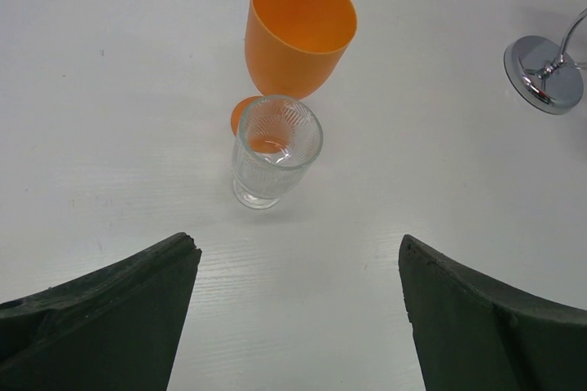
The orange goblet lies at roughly 302mm from the camera.
